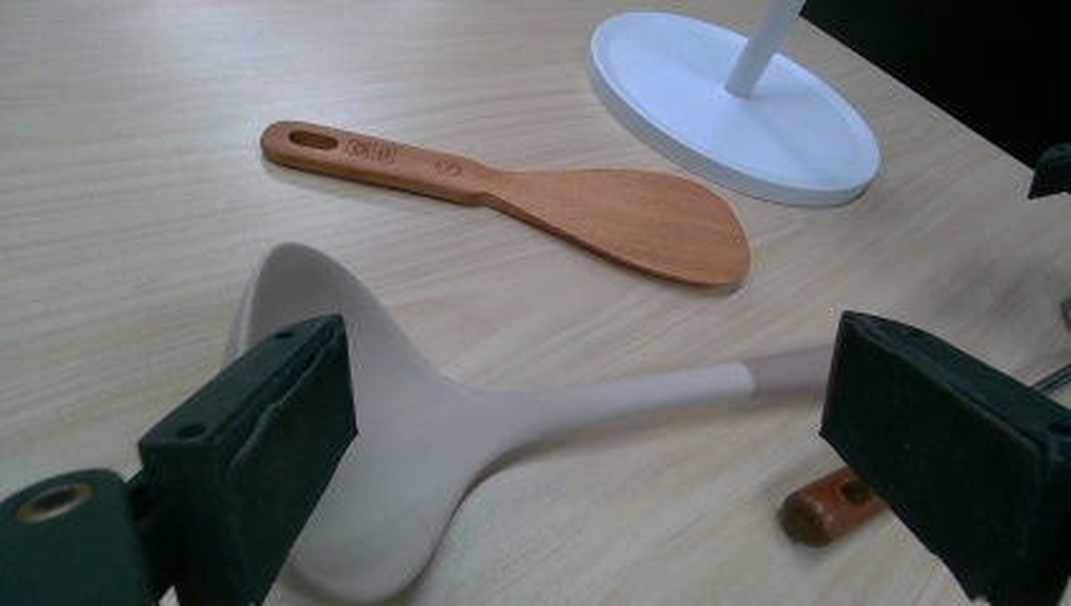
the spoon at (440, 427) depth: 6.6 inches.
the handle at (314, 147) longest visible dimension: 3.8 inches.
